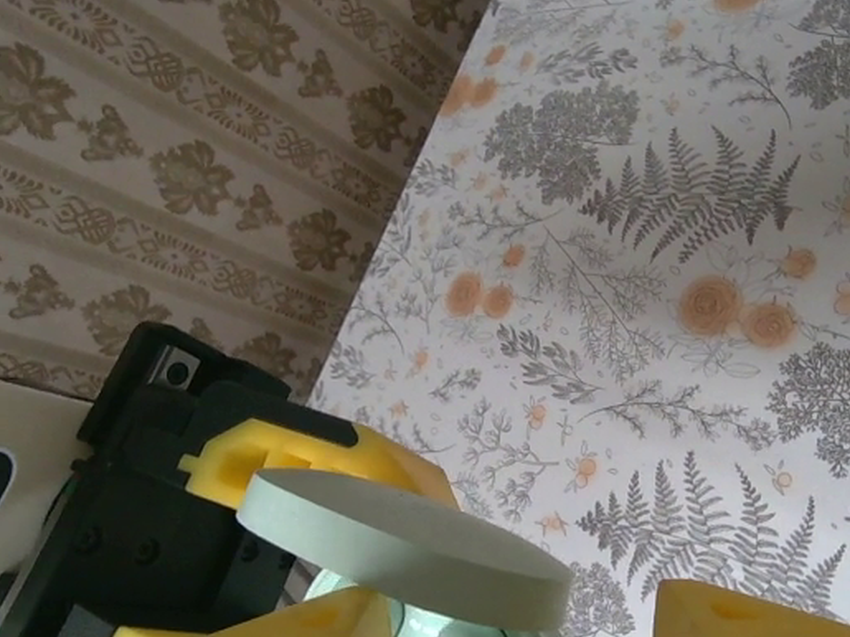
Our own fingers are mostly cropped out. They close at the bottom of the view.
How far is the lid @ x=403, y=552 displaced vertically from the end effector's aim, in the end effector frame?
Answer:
0.4 inches up
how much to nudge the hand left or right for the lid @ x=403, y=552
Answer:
0.7 inches to the left
